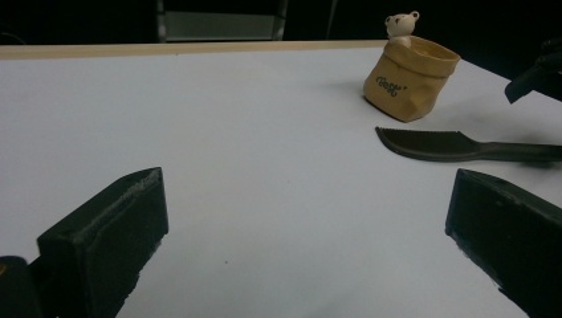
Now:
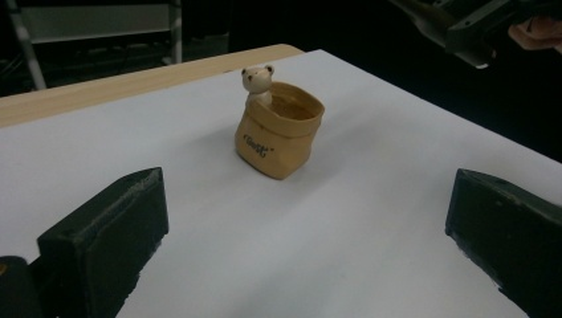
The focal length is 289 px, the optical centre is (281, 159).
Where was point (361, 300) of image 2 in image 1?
hidden
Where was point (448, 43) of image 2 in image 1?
moved
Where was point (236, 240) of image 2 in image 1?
[369, 152]
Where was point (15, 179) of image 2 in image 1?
[201, 83]
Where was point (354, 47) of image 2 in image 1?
hidden
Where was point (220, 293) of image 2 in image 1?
[360, 180]
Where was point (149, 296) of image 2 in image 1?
[303, 167]
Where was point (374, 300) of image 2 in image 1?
hidden
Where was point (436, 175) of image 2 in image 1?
out of view
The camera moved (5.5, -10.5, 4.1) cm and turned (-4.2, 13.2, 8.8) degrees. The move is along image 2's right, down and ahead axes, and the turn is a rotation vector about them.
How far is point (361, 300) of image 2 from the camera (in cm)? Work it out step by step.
In image 1: hidden, so can't triangulate
Estimated depth: about 22.9 cm
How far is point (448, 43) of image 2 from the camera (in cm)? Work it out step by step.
In image 1: it moved, so can't triangulate
Estimated depth: about 20.0 cm
